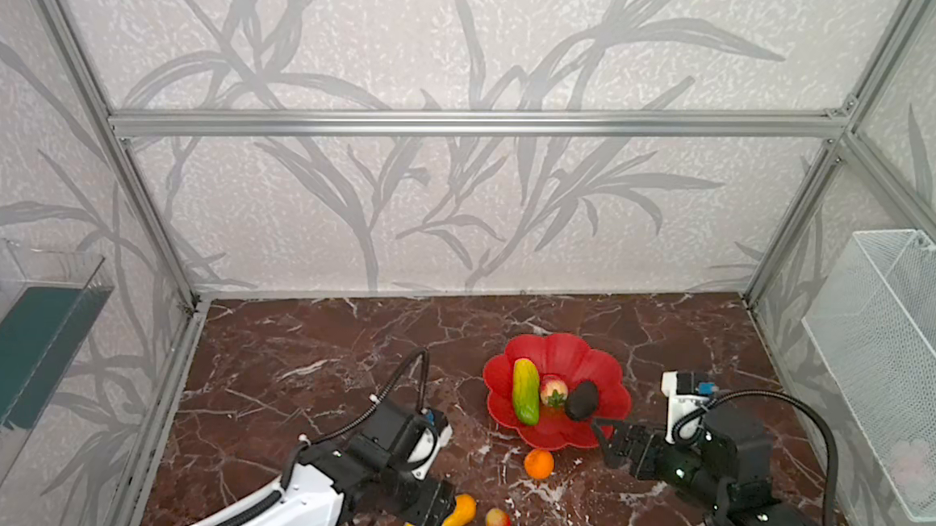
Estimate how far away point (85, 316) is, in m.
0.737
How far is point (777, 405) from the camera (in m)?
1.076
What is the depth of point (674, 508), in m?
0.946
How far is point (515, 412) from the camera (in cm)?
102.1
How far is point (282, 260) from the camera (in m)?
1.215
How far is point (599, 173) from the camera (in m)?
1.070
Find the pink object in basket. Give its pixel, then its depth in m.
(910, 467), 0.749 m
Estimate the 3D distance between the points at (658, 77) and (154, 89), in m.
0.793
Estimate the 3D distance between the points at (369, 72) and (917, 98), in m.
0.804
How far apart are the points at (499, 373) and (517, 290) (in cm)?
28.0
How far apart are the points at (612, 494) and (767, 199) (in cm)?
63.4
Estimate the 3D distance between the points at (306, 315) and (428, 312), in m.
0.247
